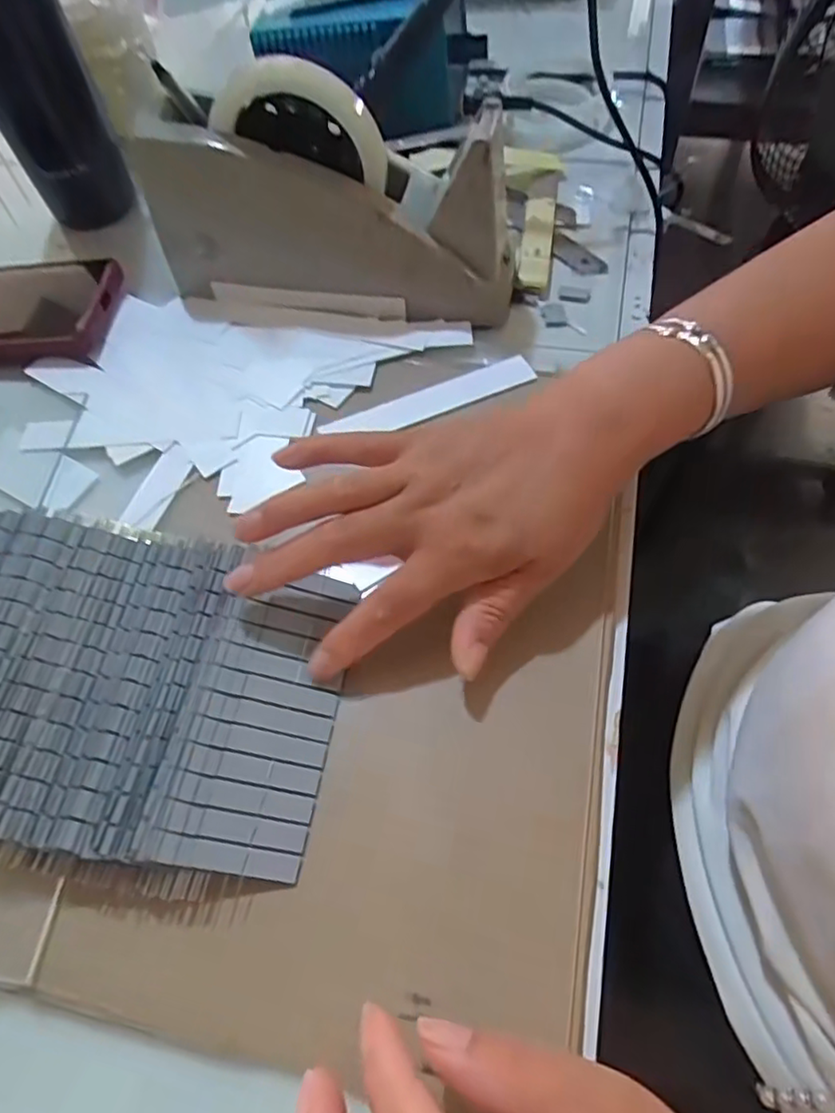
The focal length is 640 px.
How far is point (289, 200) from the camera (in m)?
0.337
